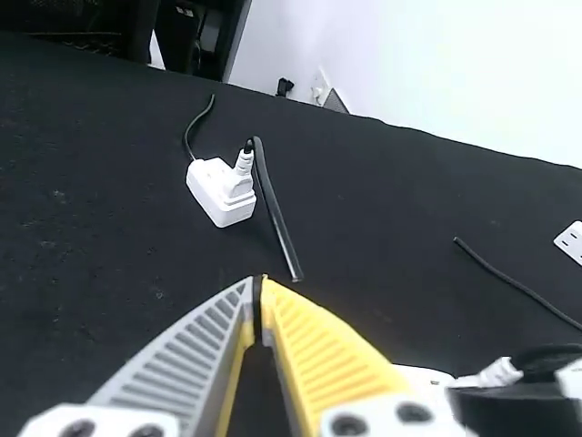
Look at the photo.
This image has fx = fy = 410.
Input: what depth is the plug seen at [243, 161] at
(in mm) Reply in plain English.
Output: The plug seen at [243, 161] lies at roughly 244 mm from the camera.
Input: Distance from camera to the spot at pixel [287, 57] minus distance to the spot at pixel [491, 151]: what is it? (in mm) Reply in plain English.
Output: The depth of the spot at pixel [287, 57] exceeds that of the spot at pixel [491, 151] by 851 mm.
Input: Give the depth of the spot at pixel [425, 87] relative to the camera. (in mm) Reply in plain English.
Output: The depth at the spot at pixel [425, 87] is 938 mm.
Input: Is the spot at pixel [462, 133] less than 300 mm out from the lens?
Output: no
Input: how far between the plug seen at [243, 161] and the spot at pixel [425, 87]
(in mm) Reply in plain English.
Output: In the real scene, the plug seen at [243, 161] and the spot at pixel [425, 87] are separated by 817 mm, point to point.
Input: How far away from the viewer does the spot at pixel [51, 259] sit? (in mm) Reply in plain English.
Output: In camera coordinates, the spot at pixel [51, 259] has a depth of 215 mm.
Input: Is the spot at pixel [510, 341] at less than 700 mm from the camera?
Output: yes
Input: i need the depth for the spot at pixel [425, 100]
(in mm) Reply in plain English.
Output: The distance between the camera and the spot at pixel [425, 100] comes out to 938 mm.
